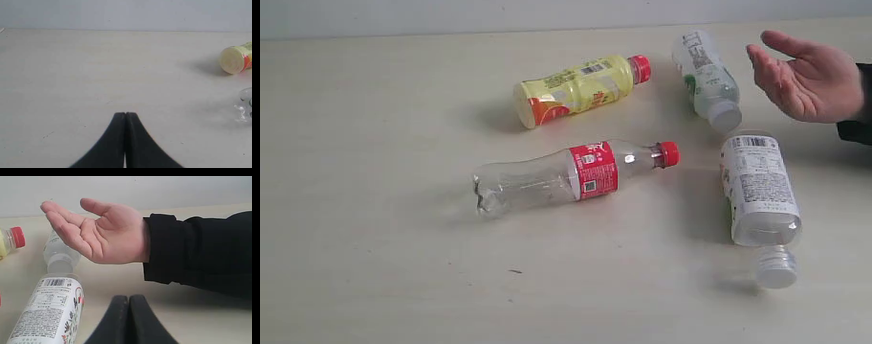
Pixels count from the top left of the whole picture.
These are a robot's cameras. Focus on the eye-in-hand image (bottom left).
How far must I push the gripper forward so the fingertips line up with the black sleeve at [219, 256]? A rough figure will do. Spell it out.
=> Nineteen centimetres.
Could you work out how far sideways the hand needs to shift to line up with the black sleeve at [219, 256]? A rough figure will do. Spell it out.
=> Eleven centimetres to the right.
